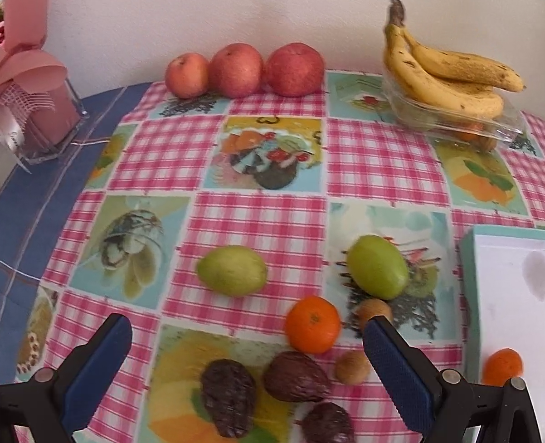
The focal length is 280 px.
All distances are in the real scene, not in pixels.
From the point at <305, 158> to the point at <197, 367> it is 211 millimetres.
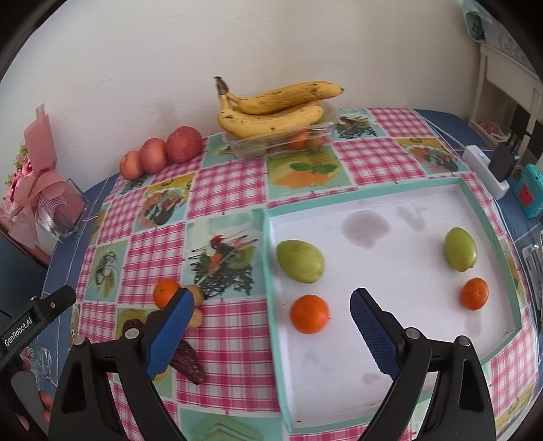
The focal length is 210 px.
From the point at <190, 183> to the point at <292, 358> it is 307 millimetres.
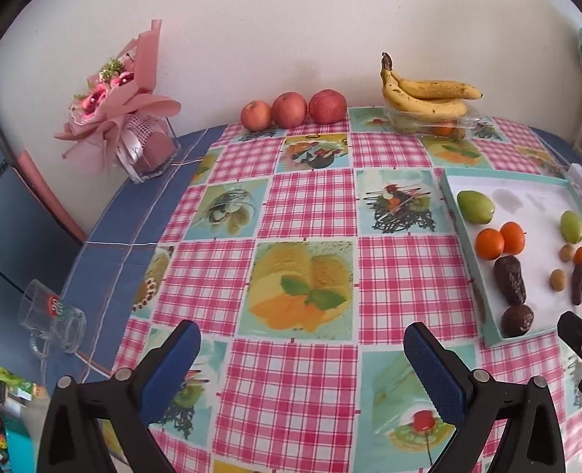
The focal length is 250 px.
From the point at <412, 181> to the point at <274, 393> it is 309 millimetres.
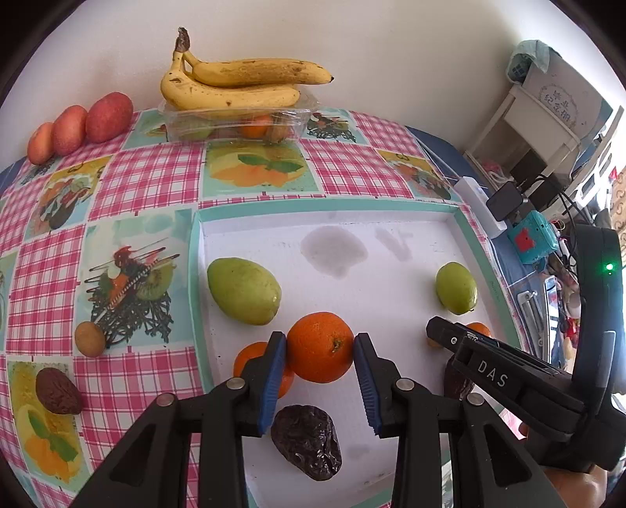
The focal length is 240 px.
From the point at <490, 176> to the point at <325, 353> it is 614 millimetres.
